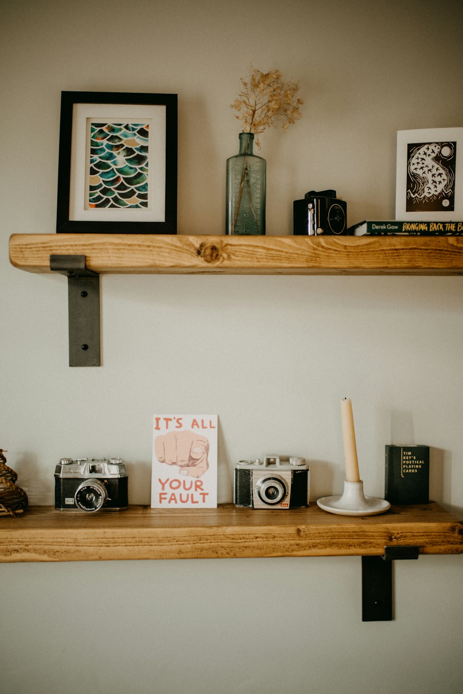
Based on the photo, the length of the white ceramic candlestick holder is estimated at 12 cm.
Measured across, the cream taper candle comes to 2 cm.
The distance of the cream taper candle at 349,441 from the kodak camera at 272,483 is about 14 cm.
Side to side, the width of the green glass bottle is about 6 cm.
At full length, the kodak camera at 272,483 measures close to 12 cm.
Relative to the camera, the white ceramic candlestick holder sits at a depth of 105 cm.
